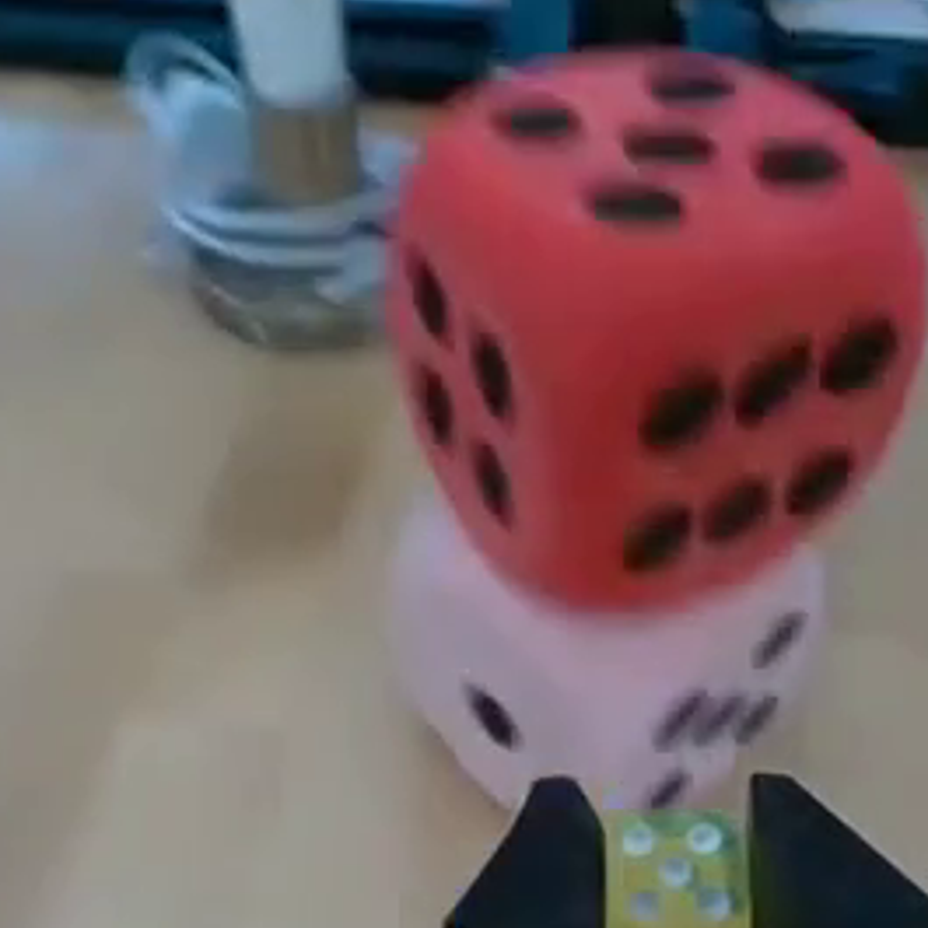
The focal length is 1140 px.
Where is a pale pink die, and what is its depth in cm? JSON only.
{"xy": [597, 681], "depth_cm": 23.7}
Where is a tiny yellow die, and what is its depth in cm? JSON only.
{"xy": [677, 894], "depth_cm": 9.2}
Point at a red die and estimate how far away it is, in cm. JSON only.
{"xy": [656, 330], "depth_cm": 18.1}
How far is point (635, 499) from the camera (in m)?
0.202
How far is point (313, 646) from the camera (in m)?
0.331
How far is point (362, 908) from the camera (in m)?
0.280
